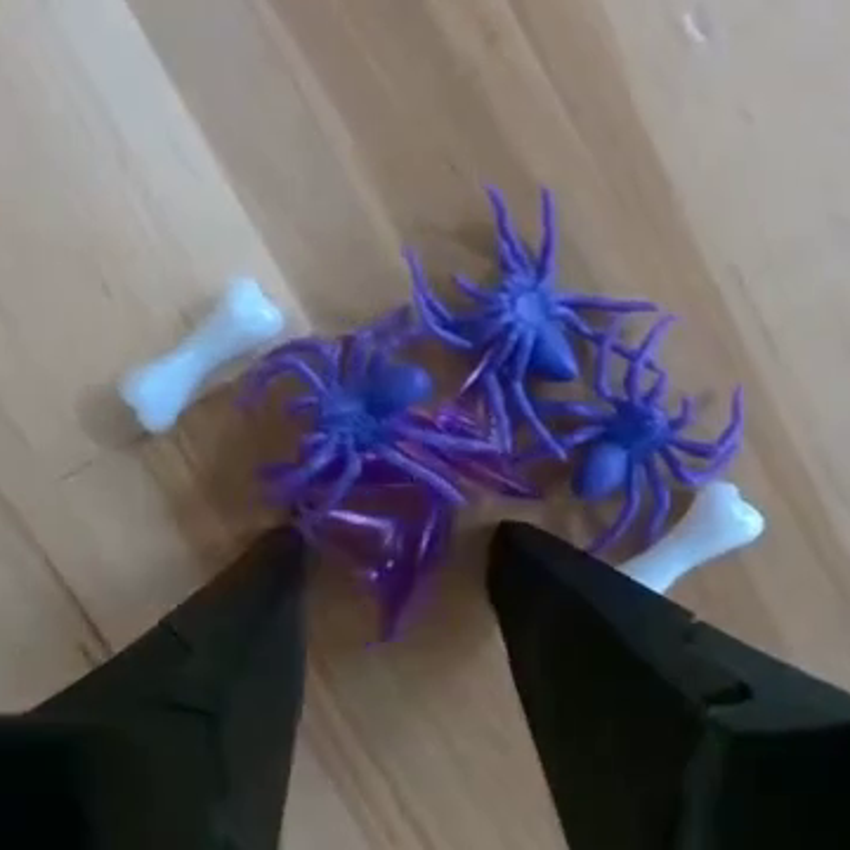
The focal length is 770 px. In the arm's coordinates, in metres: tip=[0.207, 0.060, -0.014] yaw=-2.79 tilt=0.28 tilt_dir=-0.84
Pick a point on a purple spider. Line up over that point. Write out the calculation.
Purple spider: at (364, 426)
Where the gripper would land: (417, 554)
Offset right in the picture ≈ -0.007 m
Offset up in the picture ≈ 0.019 m
Picture right, in the arm's axes = (cos(yaw), sin(yaw)) = (cos(-2.79), sin(-2.79)) = (-0.939, -0.344)
Picture up, in the arm's axes = (-sin(yaw), cos(yaw)) = (0.344, -0.939)
Move = offset right × picture right + offset up × picture up = -0.007 × (-0.939, -0.344) + 0.019 × (0.344, -0.939) = (0.013, -0.015) m
Target = tip + move = (0.207, 0.060) + (0.013, -0.015) = (0.220, 0.045) m
Length of the move = √(0.013² + (-0.015)²) = 0.01985 m
Lined up to begin with (within 0.02 m)? 0.01985 < 0.02, so yes
